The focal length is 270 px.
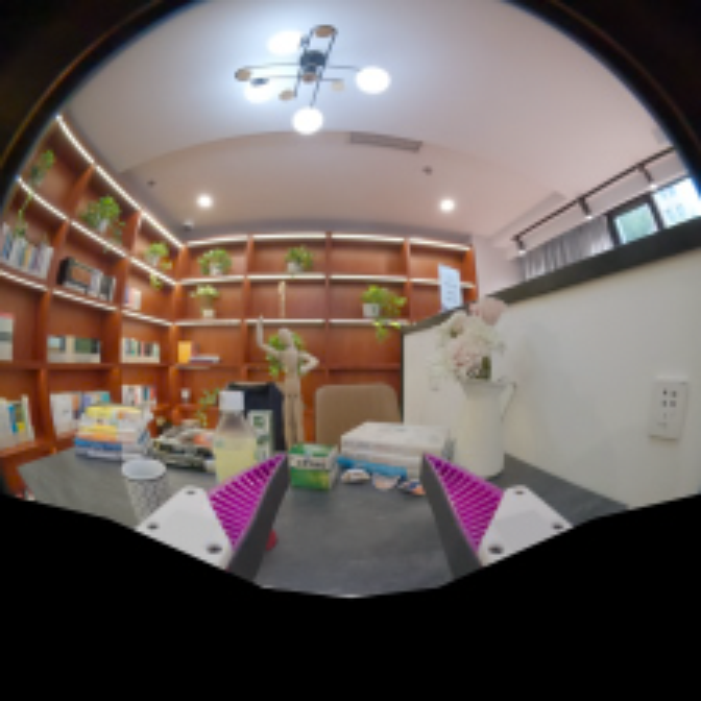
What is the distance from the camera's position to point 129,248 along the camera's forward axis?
1.525 meters

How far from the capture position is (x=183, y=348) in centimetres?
244.8

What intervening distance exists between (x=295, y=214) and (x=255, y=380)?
66.73 inches

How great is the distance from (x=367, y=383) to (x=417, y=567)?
2456mm

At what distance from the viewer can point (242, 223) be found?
2514 millimetres

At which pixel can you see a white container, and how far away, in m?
[395, 449], 0.549 m

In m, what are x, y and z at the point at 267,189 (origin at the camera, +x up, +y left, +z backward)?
(1.357, 0.719, -1.957)

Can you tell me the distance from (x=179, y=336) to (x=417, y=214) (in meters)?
2.769

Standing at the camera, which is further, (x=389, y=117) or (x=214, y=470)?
(x=389, y=117)

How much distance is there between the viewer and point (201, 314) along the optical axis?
260.0cm

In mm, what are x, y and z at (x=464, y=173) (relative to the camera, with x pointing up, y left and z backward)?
(1340, -860, -1636)

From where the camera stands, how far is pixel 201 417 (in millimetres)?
2368

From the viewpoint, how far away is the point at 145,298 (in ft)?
6.987

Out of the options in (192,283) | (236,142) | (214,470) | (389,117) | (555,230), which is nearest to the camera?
(214,470)

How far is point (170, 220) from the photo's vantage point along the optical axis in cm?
210.7

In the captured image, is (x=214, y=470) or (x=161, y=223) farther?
(x=161, y=223)

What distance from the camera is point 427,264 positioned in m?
2.830

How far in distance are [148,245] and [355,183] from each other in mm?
2147

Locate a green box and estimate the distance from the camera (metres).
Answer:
(314,467), 0.490 metres

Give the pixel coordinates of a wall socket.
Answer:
(668, 405)

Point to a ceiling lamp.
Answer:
[305, 64]
